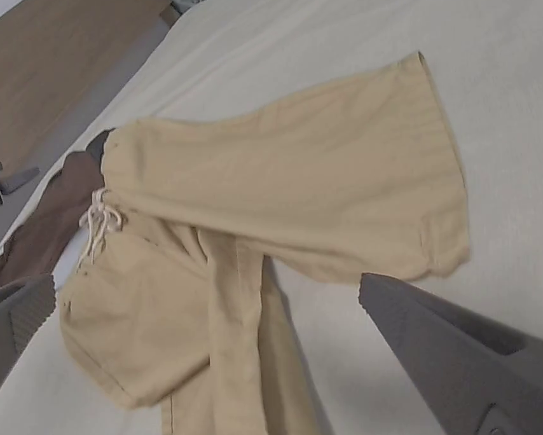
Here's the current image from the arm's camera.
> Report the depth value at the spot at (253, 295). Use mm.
Around 251 mm.
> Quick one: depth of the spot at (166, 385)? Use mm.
I'd estimate 259 mm.
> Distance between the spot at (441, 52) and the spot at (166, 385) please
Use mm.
About 393 mm apart.
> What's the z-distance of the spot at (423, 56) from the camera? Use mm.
Close to 307 mm.
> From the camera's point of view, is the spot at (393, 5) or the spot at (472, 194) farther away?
The spot at (393, 5) lies farther out.
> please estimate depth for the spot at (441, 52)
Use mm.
The depth is 295 mm.
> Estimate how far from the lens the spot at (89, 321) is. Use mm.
That's 357 mm.
